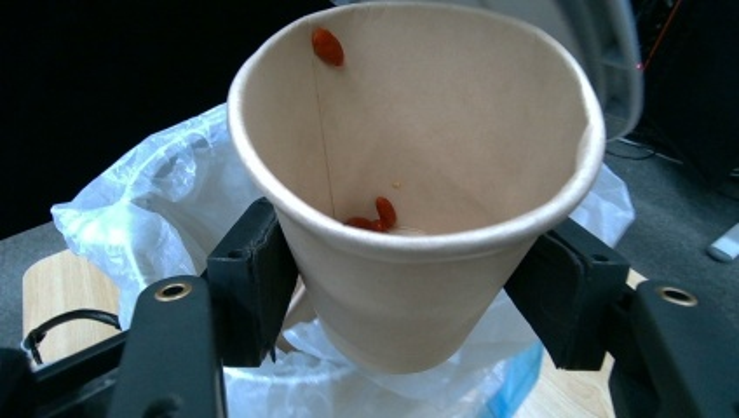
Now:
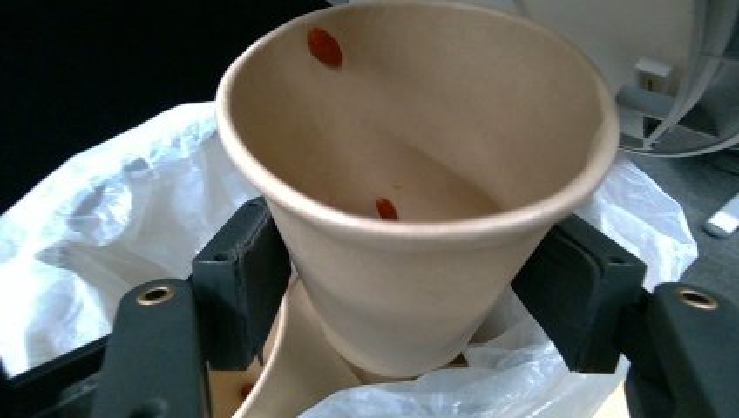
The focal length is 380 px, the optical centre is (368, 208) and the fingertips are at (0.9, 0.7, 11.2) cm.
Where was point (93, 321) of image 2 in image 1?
[176, 248]
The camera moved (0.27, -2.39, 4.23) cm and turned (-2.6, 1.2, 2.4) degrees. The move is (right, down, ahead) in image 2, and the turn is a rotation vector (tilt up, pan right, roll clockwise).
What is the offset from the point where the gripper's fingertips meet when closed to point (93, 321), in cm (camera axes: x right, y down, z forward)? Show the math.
In image 1: (176, 248)
Lens distortion: small
Without the rotation = (176, 248) rotated by (2.6, -1.2, -2.4) degrees = (168, 239)
Disparity in y = 239 − 321 = -82 px
Pixels from centre = 239 − 208 = 31 px
Depth = (focal length × move down − pixels from centre × move ahead) / disparity = (380 × (-2.39) − 31 × 4.23) / (-82) = (-908.2 − 131.13) / (-82) = -1039.33 / (-82) = 12.7 cm
Right of the camera = (x − centre x) × depth / focal length = (93 − 368) × 12.7 / 380 = -9.2 cm
Down from the camera = (y − centre y) × depth / focal length = (321 − 208) × 12.7 / 380 = 3.8 cm
From the fingertips = (right, down, depth) − fingertips = (-9.2, 3.8, 12.7) − (0.9, 0.7, 11.2) = (-10.1, 3.1, 1.5) cm
Between the fingers? no
